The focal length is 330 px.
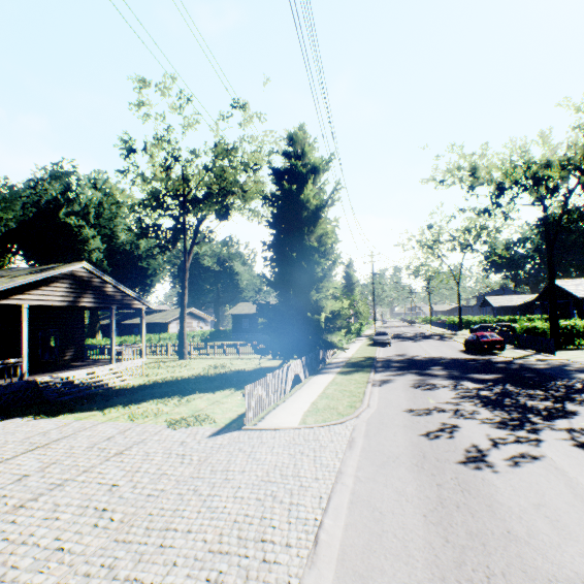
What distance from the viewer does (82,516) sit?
5912 mm

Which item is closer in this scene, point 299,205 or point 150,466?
point 150,466

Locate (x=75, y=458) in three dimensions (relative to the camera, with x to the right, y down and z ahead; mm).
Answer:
(-5584, 4329, 8540)

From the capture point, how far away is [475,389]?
14.2m

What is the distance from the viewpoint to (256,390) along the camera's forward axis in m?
11.3

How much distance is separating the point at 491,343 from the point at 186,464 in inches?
998

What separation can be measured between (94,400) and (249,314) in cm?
4265

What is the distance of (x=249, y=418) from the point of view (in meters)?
10.6

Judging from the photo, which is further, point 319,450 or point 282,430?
point 282,430

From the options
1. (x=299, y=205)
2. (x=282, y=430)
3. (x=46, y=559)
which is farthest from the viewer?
(x=299, y=205)

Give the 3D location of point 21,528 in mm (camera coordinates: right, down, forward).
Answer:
(-4626, 4061, 5626)

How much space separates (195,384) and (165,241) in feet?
54.5

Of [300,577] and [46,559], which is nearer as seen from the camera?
[300,577]

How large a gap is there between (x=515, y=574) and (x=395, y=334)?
53.5m

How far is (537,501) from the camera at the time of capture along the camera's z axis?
5.66 metres

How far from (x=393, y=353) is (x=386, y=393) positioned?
15570 mm

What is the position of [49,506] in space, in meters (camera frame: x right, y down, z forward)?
(-4.65, 4.12, 6.31)

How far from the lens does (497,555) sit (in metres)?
4.44

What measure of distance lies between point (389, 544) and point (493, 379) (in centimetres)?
1440

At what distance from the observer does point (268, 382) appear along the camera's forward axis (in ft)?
41.0

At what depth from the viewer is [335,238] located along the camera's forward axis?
70.8 feet

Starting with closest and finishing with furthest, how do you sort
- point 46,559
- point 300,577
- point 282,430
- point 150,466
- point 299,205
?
point 300,577 → point 46,559 → point 150,466 → point 282,430 → point 299,205

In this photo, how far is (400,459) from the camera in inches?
298
